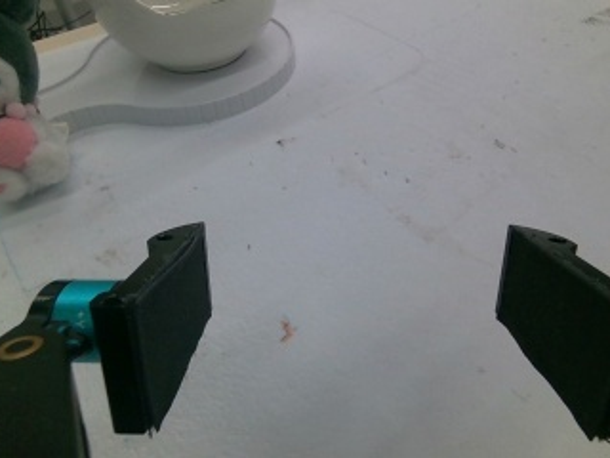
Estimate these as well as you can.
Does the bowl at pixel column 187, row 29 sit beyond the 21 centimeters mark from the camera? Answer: Yes.
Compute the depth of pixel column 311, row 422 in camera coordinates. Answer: 16.5 centimeters.
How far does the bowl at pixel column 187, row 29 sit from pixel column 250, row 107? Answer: 6.5 centimeters.
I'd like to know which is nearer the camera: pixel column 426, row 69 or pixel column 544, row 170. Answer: Pixel column 544, row 170.
